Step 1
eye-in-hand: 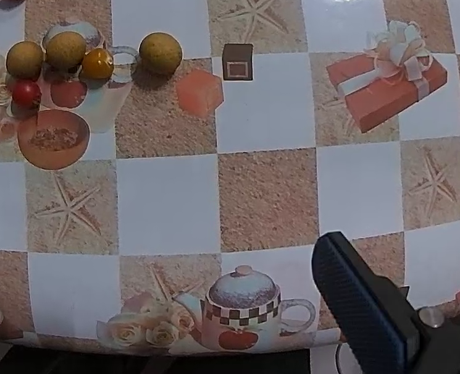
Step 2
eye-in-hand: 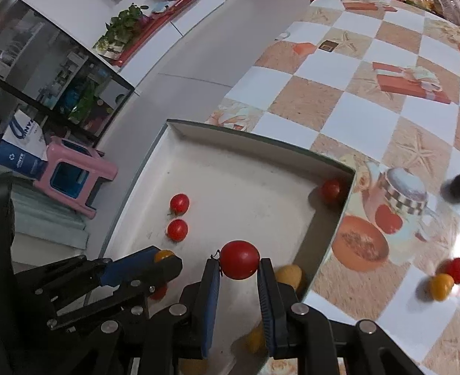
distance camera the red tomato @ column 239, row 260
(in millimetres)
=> 112 millimeters
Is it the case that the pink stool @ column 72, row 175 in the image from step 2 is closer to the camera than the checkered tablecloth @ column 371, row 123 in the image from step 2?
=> No
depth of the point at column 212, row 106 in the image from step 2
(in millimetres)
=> 1105 millimeters
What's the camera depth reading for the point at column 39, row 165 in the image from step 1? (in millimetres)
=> 232 millimeters
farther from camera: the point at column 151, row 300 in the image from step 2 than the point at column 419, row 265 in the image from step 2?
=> Yes
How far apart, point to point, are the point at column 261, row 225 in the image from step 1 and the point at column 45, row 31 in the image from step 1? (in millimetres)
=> 197 millimeters
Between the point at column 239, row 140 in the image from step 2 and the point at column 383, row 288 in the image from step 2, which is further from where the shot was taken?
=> The point at column 239, row 140 in the image from step 2
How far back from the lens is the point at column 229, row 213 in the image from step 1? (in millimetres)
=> 244 millimeters
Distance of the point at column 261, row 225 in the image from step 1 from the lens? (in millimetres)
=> 246 millimeters
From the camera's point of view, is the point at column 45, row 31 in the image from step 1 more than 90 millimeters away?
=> Yes
